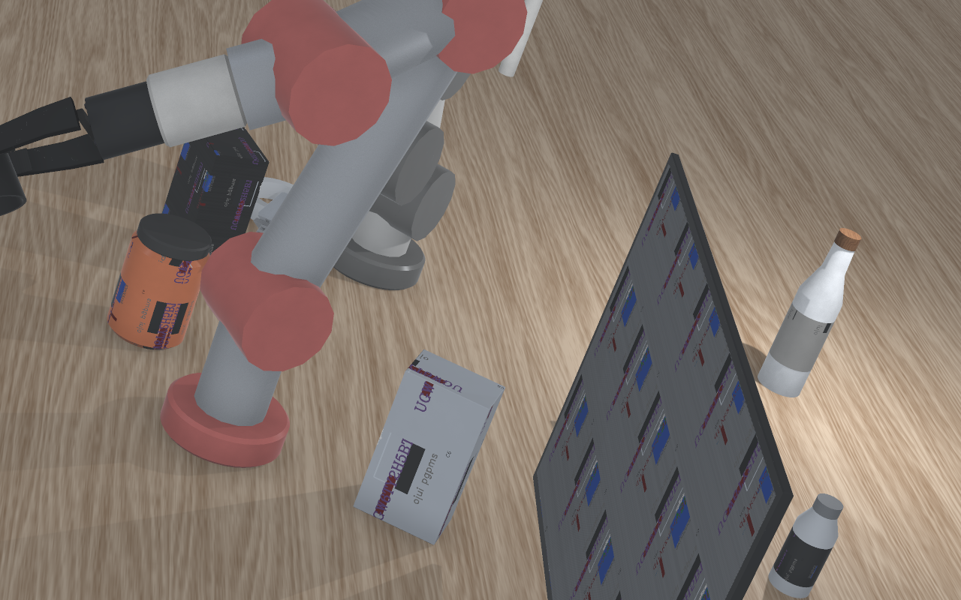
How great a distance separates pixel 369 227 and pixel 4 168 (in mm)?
802

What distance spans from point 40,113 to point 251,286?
324 millimetres

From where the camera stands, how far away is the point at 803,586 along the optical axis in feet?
7.156

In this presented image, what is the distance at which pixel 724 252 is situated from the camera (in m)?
3.034

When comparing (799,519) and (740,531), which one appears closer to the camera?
(740,531)

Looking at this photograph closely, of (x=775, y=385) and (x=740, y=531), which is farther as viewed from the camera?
(x=775, y=385)

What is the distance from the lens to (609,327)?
1.944 meters

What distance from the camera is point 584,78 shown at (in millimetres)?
3549

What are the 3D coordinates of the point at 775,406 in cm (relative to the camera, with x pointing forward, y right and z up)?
(260.6, 37.9, -13.8)

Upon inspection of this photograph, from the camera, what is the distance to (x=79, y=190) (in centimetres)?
245.5

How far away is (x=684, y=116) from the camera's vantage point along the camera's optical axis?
11.666 feet

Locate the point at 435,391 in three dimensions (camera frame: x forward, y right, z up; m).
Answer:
(1.967, -0.043, -0.089)

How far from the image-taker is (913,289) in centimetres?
318.0

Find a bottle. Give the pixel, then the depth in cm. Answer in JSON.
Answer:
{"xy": [807, 547], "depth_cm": 216.0}

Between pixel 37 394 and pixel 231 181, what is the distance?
1.283 feet

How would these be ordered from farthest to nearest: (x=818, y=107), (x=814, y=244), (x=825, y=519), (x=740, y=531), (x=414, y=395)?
(x=818, y=107), (x=814, y=244), (x=825, y=519), (x=414, y=395), (x=740, y=531)

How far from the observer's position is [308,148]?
2.824 meters

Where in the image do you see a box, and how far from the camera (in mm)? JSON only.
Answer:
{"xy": [428, 446], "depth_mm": 1989}

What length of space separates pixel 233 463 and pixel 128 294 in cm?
25.0
